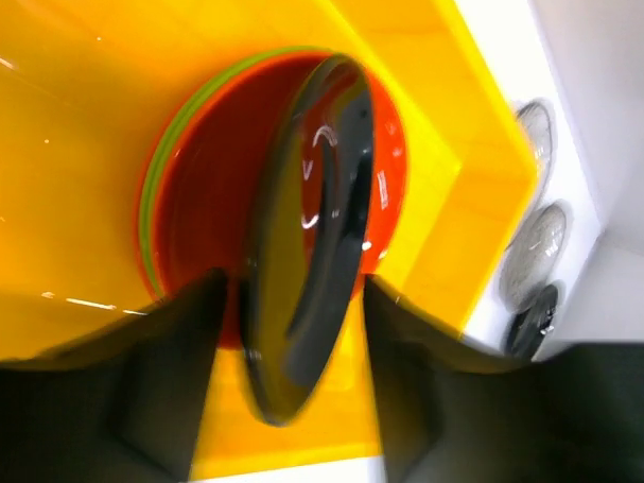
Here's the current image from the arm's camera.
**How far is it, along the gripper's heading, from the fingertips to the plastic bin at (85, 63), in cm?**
about 6.4 centimeters

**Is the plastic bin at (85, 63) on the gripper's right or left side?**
left

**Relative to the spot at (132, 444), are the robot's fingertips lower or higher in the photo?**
higher

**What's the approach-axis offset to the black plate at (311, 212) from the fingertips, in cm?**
about 0.6 centimeters

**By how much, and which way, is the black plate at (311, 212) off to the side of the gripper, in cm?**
0.7 centimeters right

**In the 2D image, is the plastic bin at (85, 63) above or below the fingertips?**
above

